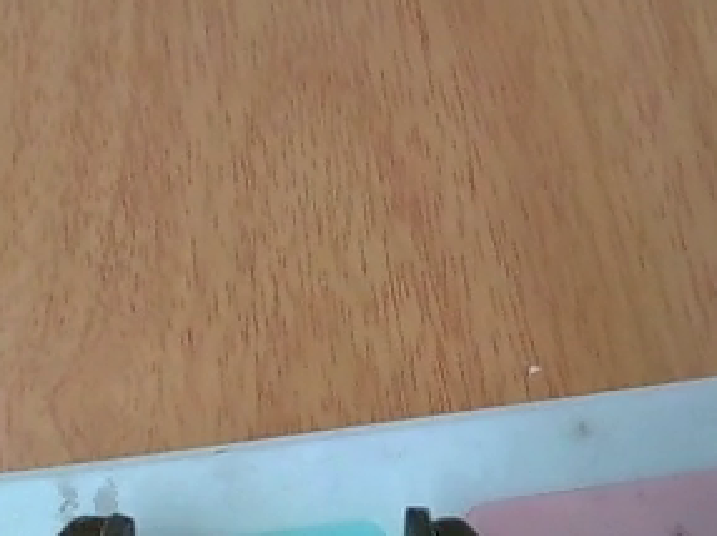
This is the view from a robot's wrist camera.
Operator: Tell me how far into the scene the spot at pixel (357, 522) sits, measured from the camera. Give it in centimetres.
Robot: 10.5
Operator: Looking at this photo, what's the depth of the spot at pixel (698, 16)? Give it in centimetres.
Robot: 19.0
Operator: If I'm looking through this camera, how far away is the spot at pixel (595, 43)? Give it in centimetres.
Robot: 18.4
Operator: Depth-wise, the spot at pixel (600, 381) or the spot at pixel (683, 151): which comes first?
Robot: spot at pixel (600, 381)
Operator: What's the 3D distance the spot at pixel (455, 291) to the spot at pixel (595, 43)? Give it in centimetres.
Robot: 6.0
